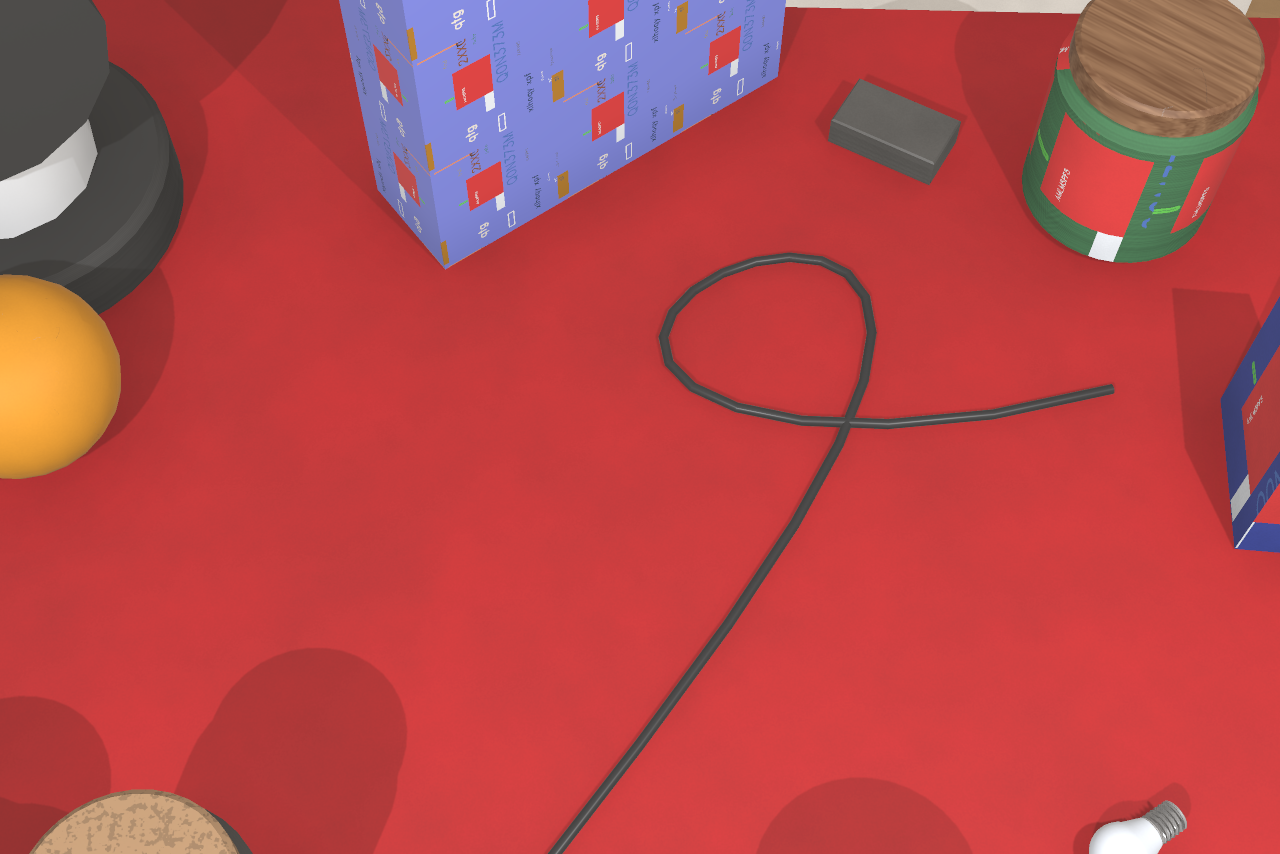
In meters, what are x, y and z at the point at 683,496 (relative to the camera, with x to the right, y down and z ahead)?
(0.017, 0.027, 0.671)

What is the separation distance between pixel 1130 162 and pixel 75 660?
1.472 ft

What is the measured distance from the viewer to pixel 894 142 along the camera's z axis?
0.743 m

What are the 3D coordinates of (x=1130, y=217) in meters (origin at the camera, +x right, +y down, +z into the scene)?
(0.201, -0.086, 0.696)

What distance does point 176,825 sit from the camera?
49.3 centimetres

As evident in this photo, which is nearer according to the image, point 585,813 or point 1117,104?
point 585,813

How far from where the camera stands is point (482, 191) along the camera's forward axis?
0.701 m

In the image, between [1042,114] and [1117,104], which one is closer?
[1117,104]

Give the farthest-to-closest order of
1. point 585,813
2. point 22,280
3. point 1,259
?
point 1,259, point 22,280, point 585,813

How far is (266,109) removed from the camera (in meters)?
0.771

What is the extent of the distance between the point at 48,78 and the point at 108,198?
0.092 meters

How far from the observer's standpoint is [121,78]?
2.407 feet

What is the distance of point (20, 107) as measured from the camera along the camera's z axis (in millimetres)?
618

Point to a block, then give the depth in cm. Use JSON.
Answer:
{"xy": [894, 131], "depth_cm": 74.6}

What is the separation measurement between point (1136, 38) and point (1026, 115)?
108mm

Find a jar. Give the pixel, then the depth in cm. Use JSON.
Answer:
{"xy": [1141, 124], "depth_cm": 65.5}

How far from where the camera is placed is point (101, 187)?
70.3 centimetres

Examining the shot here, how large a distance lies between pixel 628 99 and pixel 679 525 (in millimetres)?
186

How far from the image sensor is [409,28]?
60.1cm
